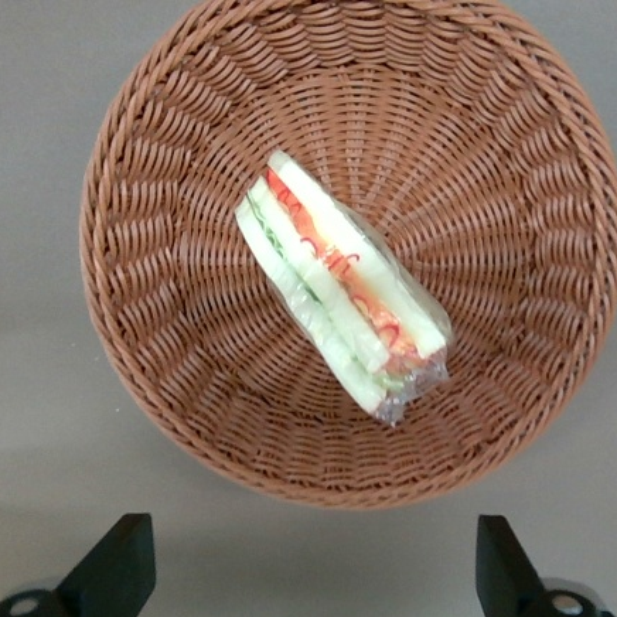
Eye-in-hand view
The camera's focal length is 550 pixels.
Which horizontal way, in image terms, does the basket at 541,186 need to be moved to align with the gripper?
left

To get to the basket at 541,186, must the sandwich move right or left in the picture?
right

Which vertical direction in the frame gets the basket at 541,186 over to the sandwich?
down

